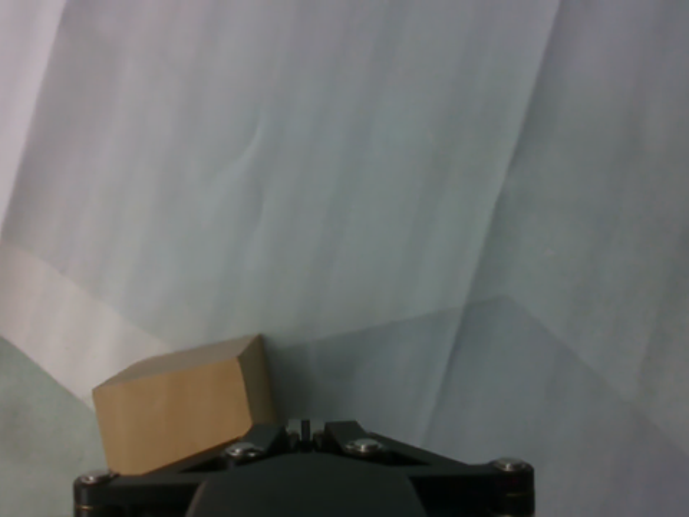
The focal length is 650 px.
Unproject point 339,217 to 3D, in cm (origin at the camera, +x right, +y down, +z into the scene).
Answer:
(-0.2, -1.9, 30.4)

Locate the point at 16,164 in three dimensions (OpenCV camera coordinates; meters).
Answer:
(-0.154, -0.044, 0.298)

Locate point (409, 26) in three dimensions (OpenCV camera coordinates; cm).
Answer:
(3.0, -10.8, 30.3)

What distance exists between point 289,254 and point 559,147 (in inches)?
5.31

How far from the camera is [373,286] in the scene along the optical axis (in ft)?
1.000

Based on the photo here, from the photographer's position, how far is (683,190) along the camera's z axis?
1.011ft

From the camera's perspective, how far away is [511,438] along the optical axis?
12.14 inches

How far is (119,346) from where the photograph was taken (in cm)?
30.2

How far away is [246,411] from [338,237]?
101mm

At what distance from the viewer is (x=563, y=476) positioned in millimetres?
309

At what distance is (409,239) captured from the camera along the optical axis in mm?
305

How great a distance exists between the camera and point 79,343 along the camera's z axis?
0.301 metres

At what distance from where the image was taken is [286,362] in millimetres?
304

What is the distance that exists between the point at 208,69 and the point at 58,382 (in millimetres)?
163

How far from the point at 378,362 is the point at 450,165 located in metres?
0.098

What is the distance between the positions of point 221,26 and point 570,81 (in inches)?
6.45

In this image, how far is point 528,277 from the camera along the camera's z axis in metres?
0.307

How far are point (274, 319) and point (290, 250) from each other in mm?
33
